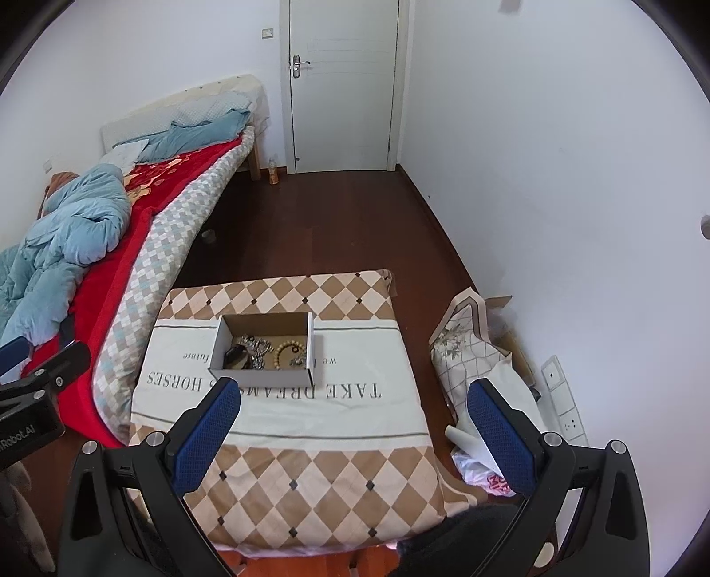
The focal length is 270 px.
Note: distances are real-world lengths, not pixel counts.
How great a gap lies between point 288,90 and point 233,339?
1.992 m

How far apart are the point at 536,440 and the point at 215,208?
7.024ft

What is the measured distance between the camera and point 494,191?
92.8 cm

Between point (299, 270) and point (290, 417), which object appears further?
point (299, 270)

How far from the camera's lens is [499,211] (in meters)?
0.923

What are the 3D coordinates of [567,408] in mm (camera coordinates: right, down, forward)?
(635, 314, 581)

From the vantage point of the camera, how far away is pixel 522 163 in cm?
72.5

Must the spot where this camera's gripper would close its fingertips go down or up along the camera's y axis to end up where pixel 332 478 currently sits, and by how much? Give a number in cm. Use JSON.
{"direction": "down", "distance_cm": 24.1}

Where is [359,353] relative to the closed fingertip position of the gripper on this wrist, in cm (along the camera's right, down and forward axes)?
(1.1, 6.4, 39.6)

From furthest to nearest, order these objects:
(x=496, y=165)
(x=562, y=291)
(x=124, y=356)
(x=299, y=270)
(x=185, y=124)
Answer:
(x=185, y=124) > (x=299, y=270) > (x=496, y=165) > (x=562, y=291) > (x=124, y=356)

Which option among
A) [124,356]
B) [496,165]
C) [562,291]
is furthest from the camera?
[496,165]

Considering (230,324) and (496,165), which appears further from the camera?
(496,165)

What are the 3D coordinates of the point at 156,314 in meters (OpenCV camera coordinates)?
(-0.548, 0.034, 0.620)

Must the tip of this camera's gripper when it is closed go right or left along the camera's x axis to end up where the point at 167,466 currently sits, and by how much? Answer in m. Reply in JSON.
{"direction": "left", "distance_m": 0.056}

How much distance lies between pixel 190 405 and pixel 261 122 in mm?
2085

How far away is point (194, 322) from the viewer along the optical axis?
0.554m

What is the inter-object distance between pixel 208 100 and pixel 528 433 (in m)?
2.362

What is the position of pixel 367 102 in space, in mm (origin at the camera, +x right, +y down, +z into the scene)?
(113, -1559, 1727)

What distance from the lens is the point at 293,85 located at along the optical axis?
1.552m

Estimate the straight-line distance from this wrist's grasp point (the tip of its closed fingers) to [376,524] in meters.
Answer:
0.358

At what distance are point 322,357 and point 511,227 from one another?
818mm

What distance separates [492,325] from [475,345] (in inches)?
4.24

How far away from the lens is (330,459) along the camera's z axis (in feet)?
1.275

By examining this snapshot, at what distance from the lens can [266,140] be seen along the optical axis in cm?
186.6

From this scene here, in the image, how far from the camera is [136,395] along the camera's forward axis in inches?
16.49

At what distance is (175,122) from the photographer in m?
1.463

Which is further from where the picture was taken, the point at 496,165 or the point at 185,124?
the point at 185,124
